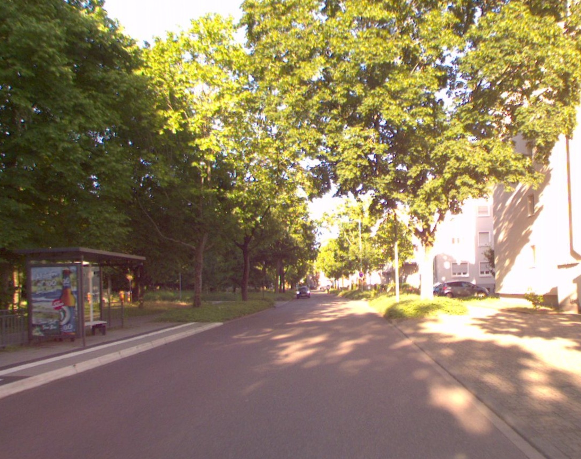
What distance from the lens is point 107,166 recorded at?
19.5 metres

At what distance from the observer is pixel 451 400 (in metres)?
6.30

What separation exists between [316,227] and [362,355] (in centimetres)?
5106

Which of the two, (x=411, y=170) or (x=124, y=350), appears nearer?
(x=124, y=350)

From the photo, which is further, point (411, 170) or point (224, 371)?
point (411, 170)

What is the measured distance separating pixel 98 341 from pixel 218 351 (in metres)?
3.46

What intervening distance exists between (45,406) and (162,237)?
23120 mm

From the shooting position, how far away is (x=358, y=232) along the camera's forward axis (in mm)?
67434

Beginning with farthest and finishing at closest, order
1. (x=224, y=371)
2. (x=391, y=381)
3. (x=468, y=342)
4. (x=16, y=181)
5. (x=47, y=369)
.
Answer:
(x=16, y=181) > (x=468, y=342) > (x=47, y=369) > (x=224, y=371) > (x=391, y=381)

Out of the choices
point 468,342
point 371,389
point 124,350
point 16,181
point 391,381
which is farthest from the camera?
point 16,181

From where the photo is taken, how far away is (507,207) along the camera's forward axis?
98.5ft

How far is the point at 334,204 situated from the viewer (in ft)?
226

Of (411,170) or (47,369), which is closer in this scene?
(47,369)

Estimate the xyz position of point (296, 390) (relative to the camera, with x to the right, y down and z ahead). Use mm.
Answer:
(111, 2243, 7105)

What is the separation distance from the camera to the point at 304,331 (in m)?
16.0

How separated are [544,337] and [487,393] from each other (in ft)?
19.8

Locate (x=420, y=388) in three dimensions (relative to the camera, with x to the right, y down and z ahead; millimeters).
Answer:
(1864, 2215, 6963)

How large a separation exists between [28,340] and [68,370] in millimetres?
5461

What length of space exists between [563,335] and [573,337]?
0.45 m

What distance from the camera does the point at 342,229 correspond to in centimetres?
6846

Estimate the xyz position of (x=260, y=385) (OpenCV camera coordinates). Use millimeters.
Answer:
(-415, 2297, 7577)

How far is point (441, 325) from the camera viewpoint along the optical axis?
53.0ft

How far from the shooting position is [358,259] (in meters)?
57.6
